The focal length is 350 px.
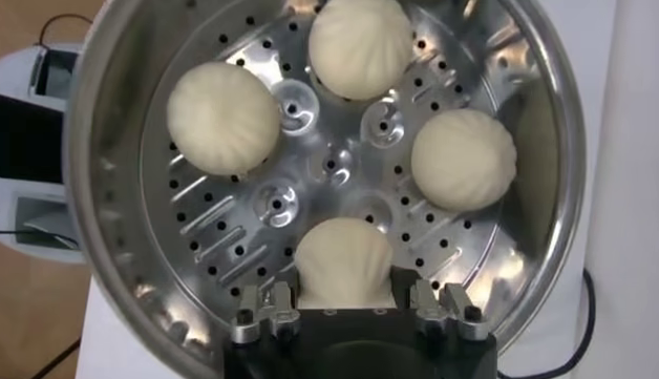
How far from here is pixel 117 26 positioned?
19.4cm

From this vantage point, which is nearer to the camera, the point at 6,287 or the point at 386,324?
the point at 386,324

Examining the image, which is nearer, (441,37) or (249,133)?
(249,133)

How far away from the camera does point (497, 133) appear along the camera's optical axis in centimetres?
23.3

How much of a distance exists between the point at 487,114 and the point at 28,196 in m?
1.05

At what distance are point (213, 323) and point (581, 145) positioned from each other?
0.27 meters

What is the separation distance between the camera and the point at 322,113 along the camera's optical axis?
26.6 cm

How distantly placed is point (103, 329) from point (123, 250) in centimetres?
26.8

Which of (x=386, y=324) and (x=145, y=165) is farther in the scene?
(x=145, y=165)

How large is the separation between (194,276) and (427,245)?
0.581 ft

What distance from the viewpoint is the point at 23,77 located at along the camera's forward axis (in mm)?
863

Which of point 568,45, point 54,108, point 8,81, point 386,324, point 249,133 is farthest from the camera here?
point 8,81

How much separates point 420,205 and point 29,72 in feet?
3.47

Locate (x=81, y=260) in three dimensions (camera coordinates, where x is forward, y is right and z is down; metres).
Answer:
(0.891, -0.647, 0.186)

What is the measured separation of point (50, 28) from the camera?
110.8cm

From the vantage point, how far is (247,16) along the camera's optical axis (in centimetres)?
26.4

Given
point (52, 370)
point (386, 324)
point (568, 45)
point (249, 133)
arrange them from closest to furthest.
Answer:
point (386, 324) < point (249, 133) < point (568, 45) < point (52, 370)

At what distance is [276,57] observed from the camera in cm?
26.6

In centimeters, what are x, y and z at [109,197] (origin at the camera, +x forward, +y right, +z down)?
(20.9, -13.4, 0.5)

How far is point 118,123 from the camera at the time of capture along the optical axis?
22.1 centimetres

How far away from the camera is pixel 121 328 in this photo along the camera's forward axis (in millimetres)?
398

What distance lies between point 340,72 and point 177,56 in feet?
0.40

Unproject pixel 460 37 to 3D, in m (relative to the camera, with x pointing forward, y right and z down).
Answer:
(0.253, 0.096, -0.111)
